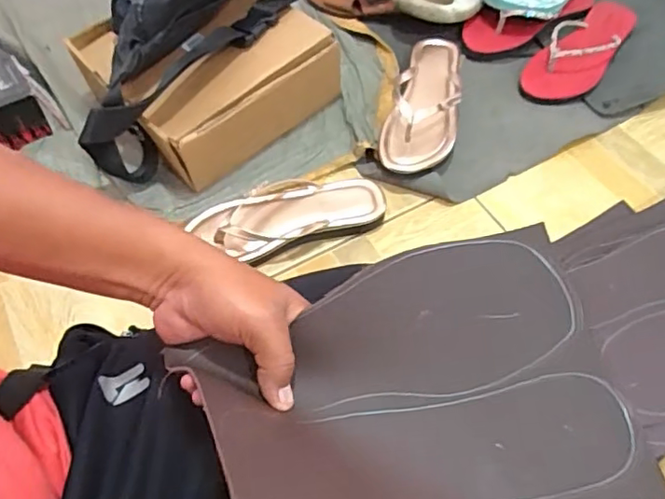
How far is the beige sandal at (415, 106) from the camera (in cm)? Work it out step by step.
Opposite edges: (449, 41), (405, 174)
Actual span ≈ 19.1 cm
Span in the image = sqrt((449 - 405)^2 + (174 - 41)^2) = 140 px
Focal length ≈ 580 px
Depth = focal length * actual span / span in the image = 580 * 19.1 / 140 = 79.1 cm
